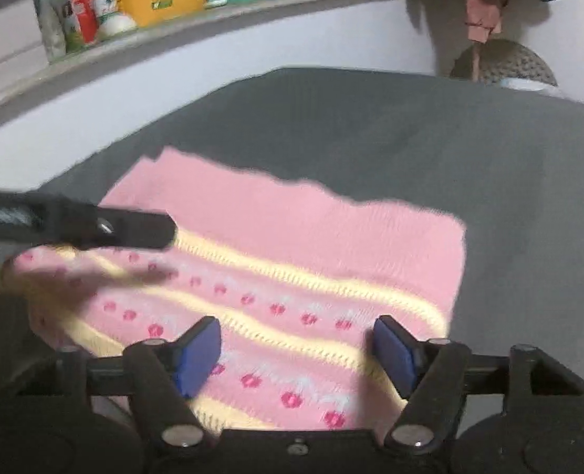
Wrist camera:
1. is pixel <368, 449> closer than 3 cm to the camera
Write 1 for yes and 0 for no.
0
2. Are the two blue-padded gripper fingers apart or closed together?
The two fingers are apart, so the gripper is open.
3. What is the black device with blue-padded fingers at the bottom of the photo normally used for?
It is used for gripping and picking up objects.
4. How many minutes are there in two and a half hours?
150 minutes
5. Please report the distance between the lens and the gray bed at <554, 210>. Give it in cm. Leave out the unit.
26.6
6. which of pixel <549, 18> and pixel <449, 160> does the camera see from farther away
pixel <549, 18>
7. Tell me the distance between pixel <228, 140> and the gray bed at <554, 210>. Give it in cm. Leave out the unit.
35.7
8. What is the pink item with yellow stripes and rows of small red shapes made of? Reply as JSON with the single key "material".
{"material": "fabric"}
